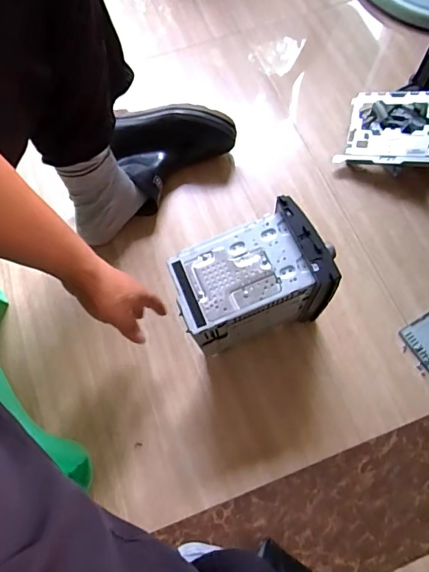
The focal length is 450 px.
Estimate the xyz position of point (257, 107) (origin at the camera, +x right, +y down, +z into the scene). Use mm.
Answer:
(92, -381, 960)

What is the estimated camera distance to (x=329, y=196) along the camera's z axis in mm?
795

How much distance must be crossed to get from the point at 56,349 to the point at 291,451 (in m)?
0.380

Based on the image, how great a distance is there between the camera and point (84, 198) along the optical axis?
2.185 ft

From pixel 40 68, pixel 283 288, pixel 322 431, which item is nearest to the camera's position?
pixel 40 68

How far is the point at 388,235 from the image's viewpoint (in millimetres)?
770

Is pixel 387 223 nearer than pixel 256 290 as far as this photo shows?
No

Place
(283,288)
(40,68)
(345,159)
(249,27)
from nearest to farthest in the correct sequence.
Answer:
(40,68) → (283,288) → (345,159) → (249,27)

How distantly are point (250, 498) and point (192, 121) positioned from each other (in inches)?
23.10

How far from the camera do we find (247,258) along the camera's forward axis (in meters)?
0.534

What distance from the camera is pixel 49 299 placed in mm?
708

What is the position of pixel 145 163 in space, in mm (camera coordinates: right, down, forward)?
(-116, -207, 757)

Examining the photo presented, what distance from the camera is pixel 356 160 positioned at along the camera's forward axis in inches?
31.68

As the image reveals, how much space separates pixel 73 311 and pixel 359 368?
449mm

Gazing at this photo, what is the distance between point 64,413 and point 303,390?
350mm

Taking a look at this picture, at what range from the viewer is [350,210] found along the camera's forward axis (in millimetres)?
785

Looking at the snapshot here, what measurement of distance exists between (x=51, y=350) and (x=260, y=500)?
14.69 inches

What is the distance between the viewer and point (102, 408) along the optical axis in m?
0.654

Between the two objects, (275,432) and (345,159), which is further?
(345,159)

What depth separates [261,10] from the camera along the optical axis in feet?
3.266

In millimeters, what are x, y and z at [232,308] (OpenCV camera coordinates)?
(21, 26, 517)

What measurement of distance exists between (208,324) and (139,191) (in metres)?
0.316

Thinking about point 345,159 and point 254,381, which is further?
point 345,159
